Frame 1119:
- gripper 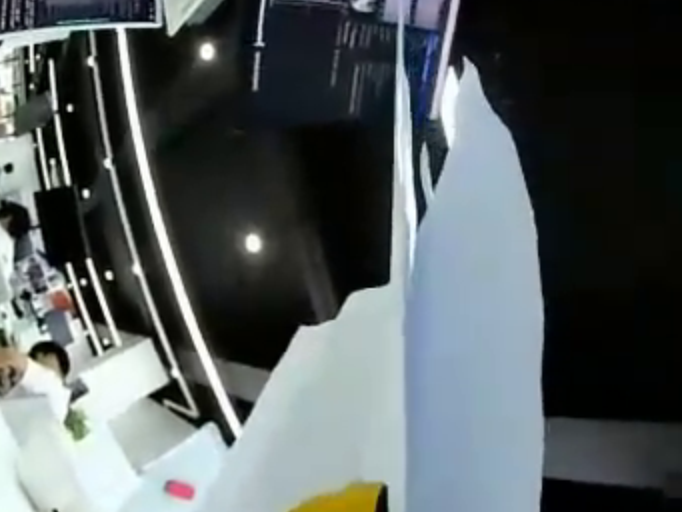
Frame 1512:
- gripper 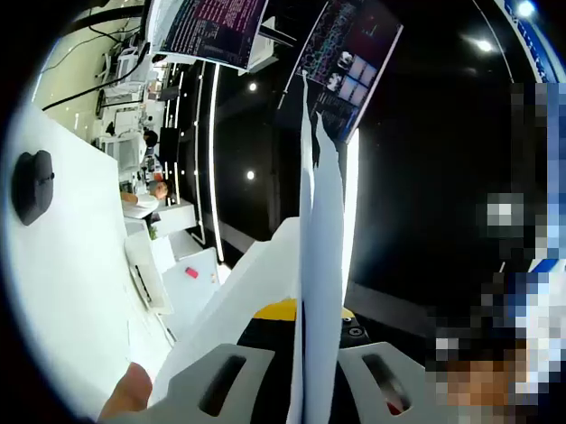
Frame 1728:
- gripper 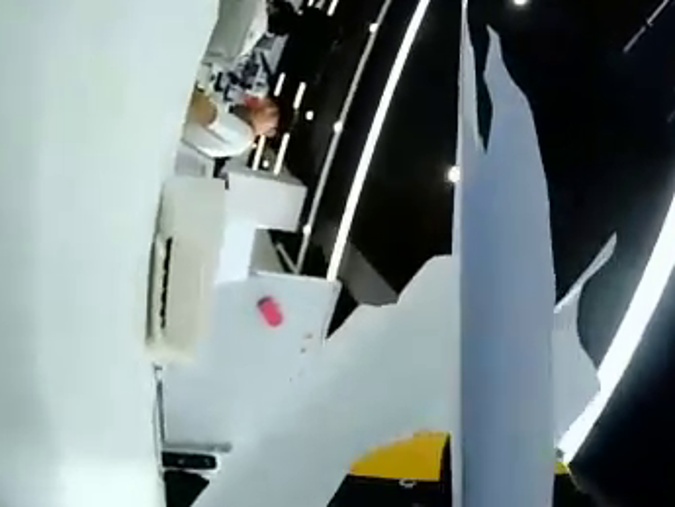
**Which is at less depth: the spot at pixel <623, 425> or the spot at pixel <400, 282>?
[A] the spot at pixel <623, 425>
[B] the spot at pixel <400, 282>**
[A] the spot at pixel <623, 425>

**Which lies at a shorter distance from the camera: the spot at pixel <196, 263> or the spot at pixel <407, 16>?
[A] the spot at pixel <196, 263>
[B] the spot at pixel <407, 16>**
[A] the spot at pixel <196, 263>

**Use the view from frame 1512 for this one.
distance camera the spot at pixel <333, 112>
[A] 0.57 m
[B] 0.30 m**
[A] 0.57 m

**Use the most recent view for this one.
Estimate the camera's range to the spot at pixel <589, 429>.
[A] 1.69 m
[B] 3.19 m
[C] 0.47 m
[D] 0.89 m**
[A] 1.69 m

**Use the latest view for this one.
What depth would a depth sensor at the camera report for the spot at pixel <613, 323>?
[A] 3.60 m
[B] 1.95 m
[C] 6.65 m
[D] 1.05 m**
[B] 1.95 m

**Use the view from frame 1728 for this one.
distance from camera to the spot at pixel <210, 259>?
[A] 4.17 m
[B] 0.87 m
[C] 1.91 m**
[B] 0.87 m

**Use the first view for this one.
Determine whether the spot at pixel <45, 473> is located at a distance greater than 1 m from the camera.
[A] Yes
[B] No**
[B] No

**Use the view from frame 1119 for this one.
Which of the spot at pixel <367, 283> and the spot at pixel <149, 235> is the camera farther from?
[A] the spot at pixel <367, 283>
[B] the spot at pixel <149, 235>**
[B] the spot at pixel <149, 235>

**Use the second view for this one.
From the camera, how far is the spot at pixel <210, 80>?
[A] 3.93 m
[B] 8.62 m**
[A] 3.93 m

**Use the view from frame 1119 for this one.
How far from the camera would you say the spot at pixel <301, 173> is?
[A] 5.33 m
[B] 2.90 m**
[B] 2.90 m

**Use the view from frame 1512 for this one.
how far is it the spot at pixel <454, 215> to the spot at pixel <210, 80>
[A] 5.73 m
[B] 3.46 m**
[A] 5.73 m

